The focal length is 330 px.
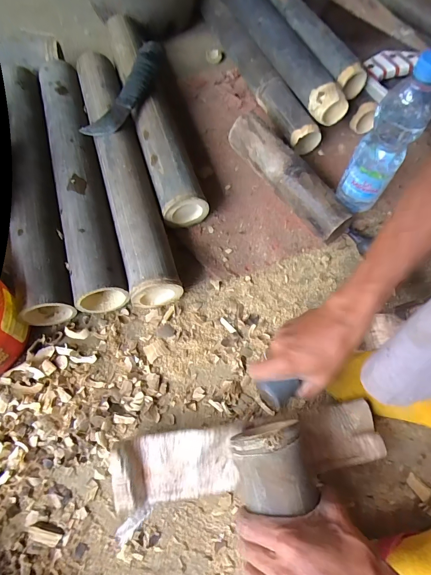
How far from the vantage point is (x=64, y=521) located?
14.83 inches

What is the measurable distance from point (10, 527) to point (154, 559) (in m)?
0.163

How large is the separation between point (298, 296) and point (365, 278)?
0.178 meters

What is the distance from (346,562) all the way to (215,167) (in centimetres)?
55.9

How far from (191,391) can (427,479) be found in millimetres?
310

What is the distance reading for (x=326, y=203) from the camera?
1.626ft

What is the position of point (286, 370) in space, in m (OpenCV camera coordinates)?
(0.076, 0.088, 0.354)

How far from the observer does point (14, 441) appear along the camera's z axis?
40.2 cm

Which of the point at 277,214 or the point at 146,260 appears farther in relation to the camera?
the point at 277,214

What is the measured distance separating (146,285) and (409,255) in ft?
0.969

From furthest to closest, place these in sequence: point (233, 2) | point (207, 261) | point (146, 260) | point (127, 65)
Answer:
point (233, 2)
point (127, 65)
point (207, 261)
point (146, 260)

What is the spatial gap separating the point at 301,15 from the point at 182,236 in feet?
1.598

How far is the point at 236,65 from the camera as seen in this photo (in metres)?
0.714

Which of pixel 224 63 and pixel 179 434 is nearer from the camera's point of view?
pixel 179 434

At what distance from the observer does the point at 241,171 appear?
59.3cm

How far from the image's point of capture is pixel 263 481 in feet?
1.009

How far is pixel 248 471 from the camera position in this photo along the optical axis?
315mm

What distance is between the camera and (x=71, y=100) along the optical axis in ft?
1.920

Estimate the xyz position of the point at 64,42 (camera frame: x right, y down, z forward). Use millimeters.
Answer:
(-358, -582, 794)

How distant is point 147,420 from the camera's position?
1.409 ft

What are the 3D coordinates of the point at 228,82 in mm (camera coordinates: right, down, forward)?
(27, -440, 718)

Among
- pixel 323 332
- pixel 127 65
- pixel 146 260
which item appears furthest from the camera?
pixel 127 65

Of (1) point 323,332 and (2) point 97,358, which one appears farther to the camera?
(2) point 97,358
